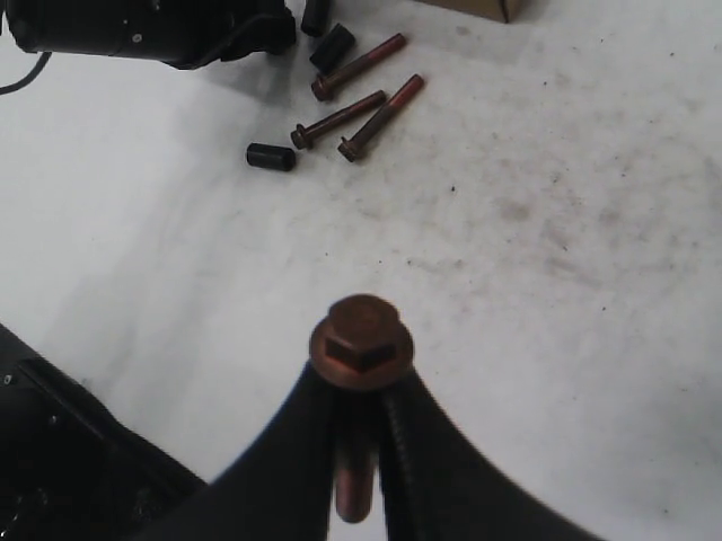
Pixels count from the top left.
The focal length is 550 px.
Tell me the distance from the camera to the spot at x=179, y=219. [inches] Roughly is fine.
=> 18
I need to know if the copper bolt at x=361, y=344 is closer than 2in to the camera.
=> Nope
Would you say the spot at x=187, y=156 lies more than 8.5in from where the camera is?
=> Yep
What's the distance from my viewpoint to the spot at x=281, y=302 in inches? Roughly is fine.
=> 16
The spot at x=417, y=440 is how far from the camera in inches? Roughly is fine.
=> 3
